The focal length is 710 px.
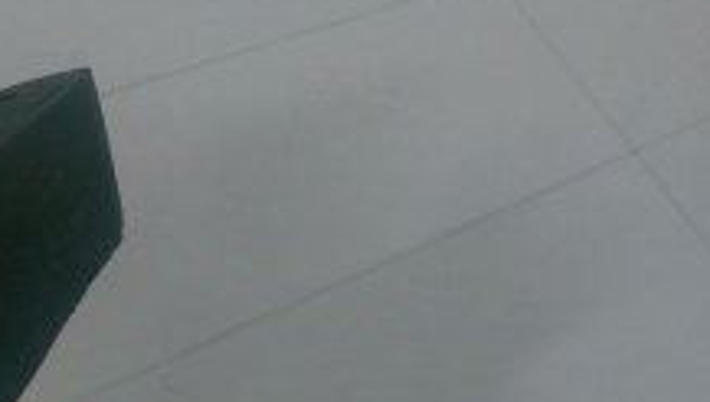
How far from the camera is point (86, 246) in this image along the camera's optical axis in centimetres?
8.4

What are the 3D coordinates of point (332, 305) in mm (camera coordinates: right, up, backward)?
(-6, -29, -204)

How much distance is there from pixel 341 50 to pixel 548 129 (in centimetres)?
7.8

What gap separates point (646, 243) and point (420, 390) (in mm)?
85

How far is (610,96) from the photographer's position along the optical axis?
0.802 ft

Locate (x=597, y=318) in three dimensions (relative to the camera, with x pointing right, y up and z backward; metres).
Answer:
(0.071, -0.034, -0.203)

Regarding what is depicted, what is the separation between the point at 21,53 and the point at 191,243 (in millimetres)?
95

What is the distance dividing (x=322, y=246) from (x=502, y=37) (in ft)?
0.353

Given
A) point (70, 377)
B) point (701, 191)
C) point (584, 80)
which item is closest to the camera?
point (70, 377)

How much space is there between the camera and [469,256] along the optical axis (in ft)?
0.697

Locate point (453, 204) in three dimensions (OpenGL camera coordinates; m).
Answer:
(0.031, -0.001, -0.221)

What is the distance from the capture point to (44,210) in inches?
3.00

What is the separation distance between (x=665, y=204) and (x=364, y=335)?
10.7 cm

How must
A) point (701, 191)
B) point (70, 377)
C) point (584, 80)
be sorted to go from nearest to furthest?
point (70, 377) < point (701, 191) < point (584, 80)

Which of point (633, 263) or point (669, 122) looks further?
point (669, 122)

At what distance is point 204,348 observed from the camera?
19.7 centimetres

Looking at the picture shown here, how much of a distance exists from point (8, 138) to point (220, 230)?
14.6cm

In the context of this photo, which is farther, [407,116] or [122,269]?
[407,116]

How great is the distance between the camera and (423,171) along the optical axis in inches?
8.95

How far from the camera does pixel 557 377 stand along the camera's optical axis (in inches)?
7.66

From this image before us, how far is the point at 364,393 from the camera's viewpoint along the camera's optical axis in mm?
192

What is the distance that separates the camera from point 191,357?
0.643 ft

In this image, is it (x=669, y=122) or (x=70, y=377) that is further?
(x=669, y=122)
